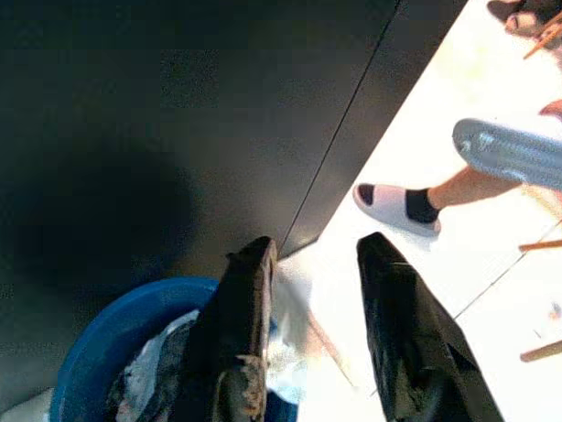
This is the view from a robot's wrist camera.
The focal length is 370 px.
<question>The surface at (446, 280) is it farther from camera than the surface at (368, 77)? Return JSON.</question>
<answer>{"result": true}</answer>
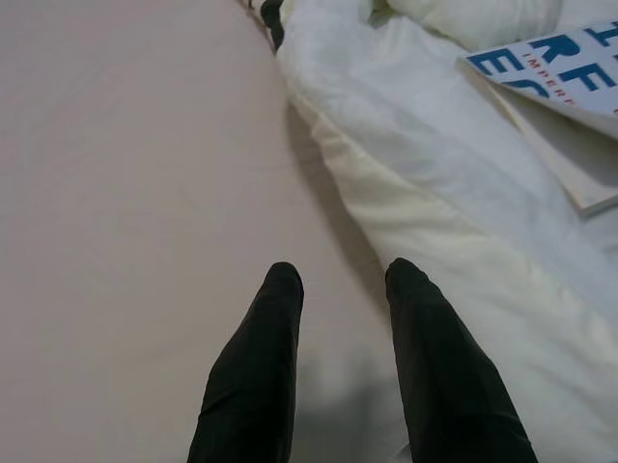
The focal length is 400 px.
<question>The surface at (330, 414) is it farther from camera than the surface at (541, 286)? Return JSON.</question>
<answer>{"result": true}</answer>
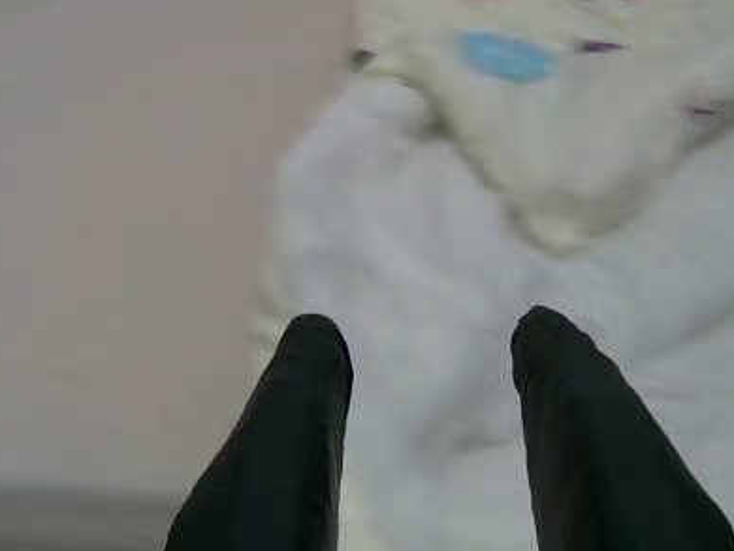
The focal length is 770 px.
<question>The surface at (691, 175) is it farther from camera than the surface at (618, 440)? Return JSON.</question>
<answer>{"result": true}</answer>
